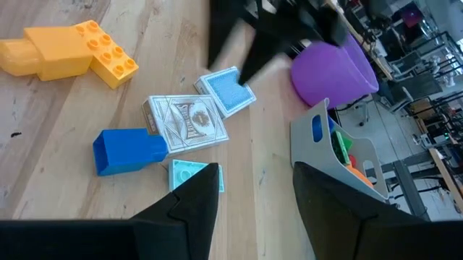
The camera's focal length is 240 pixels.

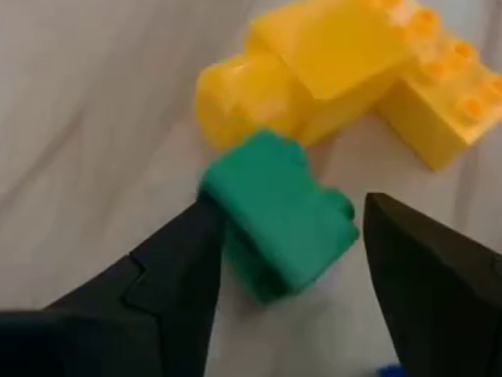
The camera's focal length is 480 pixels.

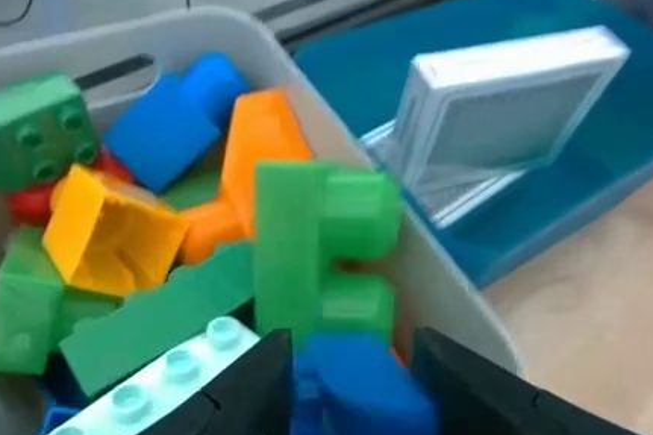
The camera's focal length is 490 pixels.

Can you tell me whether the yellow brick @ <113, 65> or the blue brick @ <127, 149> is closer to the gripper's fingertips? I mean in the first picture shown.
The blue brick
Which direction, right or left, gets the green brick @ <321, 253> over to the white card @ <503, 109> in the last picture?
Right
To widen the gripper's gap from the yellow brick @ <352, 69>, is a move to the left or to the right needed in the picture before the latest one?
Left
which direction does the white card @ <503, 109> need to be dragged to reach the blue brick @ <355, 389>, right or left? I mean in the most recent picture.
Left
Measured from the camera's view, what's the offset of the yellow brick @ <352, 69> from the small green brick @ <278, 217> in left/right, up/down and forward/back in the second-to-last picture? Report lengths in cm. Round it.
Right: 2 centimetres; up: 3 centimetres; forward: 3 centimetres
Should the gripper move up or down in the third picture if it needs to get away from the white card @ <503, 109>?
Down
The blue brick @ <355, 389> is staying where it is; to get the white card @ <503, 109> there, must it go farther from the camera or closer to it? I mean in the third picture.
Closer
